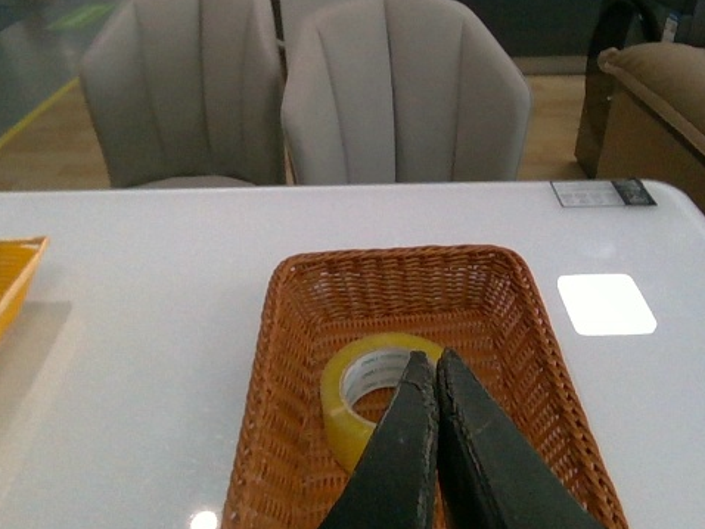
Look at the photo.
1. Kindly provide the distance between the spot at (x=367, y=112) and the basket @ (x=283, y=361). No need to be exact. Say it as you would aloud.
Seventy centimetres
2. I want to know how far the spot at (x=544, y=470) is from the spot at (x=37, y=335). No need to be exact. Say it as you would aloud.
Sixty-four centimetres
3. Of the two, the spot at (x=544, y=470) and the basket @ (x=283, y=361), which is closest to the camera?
The spot at (x=544, y=470)
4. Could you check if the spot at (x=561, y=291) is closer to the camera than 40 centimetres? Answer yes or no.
No
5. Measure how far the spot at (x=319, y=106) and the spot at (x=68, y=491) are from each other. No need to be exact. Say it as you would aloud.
Seventy-six centimetres
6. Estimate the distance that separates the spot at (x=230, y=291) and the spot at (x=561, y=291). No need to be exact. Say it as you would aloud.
Thirty-six centimetres
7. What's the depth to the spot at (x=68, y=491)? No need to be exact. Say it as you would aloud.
Forty-seven centimetres
